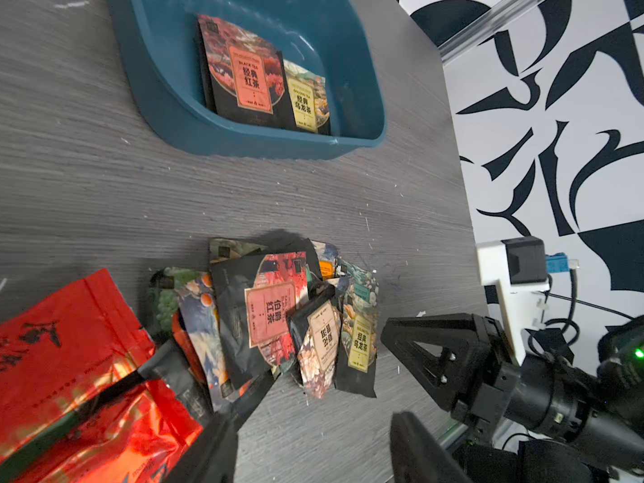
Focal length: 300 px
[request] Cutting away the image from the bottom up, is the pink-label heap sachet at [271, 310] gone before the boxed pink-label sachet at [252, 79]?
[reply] Yes
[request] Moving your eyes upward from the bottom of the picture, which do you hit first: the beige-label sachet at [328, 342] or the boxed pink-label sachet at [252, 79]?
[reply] The beige-label sachet
